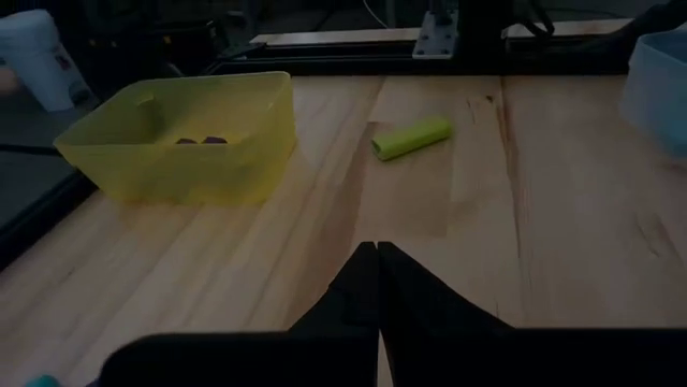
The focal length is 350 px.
lens-to-point at (x=162, y=40) distance (inches) = 82.4
Distance (the point at (x=84, y=361), the point at (x=426, y=95)) (inches) = 15.2
the point at (x=84, y=361) z-depth (inches) = 8.3
estimated depth of the point at (x=395, y=30) (inches) = 21.7
more remote of the point at (x=118, y=287) and the point at (x=118, y=219) = point at (x=118, y=219)
